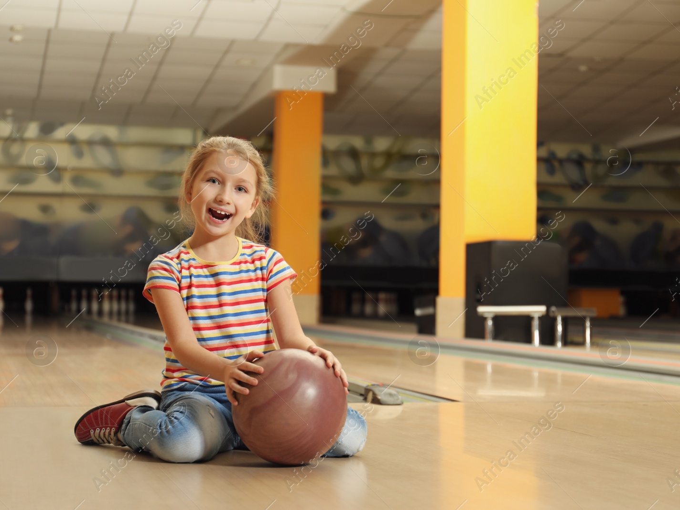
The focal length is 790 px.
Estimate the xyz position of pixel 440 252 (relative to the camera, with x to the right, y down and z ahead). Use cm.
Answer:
(75, -2, 589)

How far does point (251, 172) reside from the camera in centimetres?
175

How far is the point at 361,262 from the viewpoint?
11.5 meters

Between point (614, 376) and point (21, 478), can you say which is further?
point (614, 376)

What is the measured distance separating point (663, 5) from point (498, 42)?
1825mm

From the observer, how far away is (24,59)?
7.92 meters

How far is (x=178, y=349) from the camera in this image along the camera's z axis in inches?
63.0

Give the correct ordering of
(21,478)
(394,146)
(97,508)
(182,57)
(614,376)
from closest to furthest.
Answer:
(97,508) < (21,478) < (614,376) < (182,57) < (394,146)

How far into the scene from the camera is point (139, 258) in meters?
11.1

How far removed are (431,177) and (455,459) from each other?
10487 mm

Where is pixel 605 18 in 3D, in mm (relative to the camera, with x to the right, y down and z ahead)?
(2260, -2008, 6726)

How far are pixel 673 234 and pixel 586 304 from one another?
5.71ft

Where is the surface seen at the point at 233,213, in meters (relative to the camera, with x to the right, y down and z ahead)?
(-0.23, -0.09, 1.71)

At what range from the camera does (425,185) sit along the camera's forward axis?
39.2 feet

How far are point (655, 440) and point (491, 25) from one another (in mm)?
4210

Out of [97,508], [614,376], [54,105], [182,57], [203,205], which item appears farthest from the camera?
[54,105]

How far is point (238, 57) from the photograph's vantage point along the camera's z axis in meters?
7.85

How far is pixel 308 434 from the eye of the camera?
147 cm

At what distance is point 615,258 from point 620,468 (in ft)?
36.5

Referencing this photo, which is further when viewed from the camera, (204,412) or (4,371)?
(4,371)

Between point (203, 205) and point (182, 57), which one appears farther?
point (182, 57)

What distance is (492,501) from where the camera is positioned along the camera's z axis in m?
1.28

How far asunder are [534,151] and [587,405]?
11.2ft
